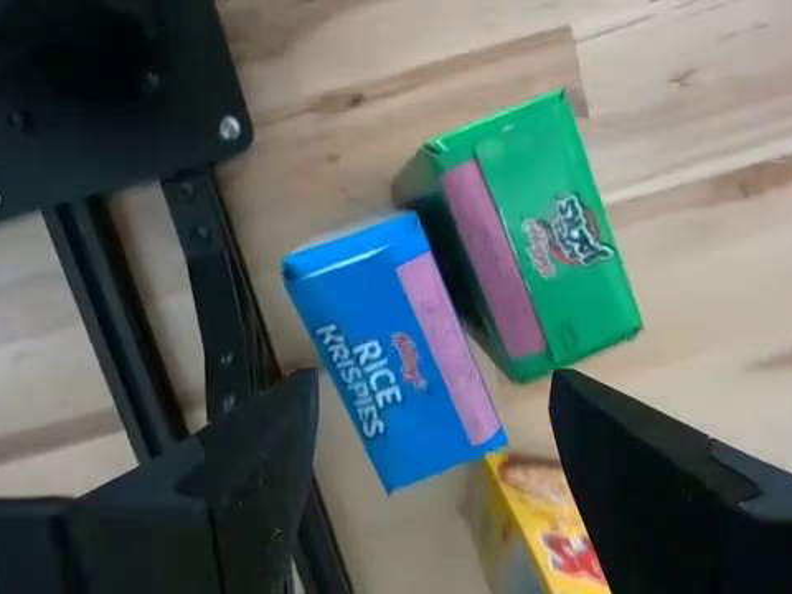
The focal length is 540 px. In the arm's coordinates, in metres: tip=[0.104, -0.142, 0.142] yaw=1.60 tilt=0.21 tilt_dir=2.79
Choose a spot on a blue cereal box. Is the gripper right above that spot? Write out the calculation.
Blue cereal box: at (390, 347)
Where the gripper would land: (425, 363)
Gap right in the picture ≈ -0.009 m
Gap up in the picture ≈ 0.004 m
Picture right, in the arm's axes = (cos(yaw), sin(yaw)) = (cos(1.60), sin(1.60)) = (-0.029, 1.000)
Picture up, in the arm's axes = (-sin(yaw), cos(yaw)) = (-1.000, -0.029)
Move = gap right × picture right + gap up × picture up = -0.009 × (-0.029, 1.000) + 0.004 × (-1.000, -0.029) = (-0.004, -0.009) m
Goal = tip + move = (0.104, -0.142) + (-0.004, -0.009) = (0.100, -0.151) m
Distance to move = √((-0.004)² + (-0.009)²) = 0.010 m
Lined up (within 0.02 m)? 0.010 < 0.02, so yes
